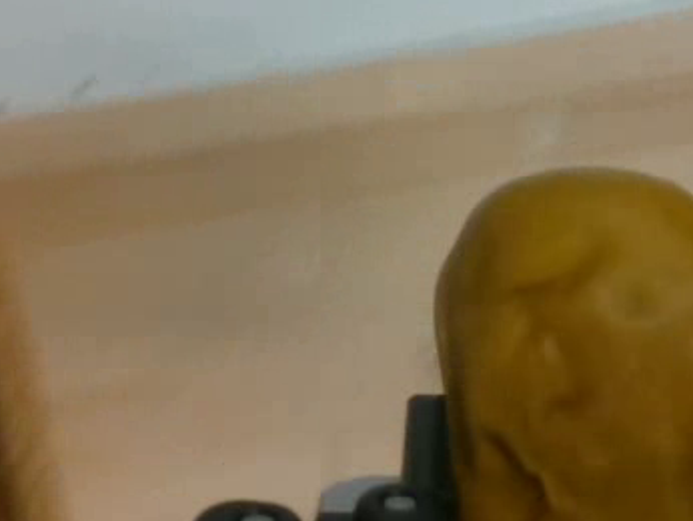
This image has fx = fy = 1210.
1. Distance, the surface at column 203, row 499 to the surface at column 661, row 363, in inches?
9.6 in
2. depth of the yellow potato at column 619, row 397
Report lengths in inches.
5.2 in
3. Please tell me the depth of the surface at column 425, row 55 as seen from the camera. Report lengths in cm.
38.5 cm
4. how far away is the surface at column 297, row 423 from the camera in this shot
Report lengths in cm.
36.0 cm
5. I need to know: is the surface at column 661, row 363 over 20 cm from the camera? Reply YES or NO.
NO
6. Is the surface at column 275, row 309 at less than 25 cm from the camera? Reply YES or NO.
NO
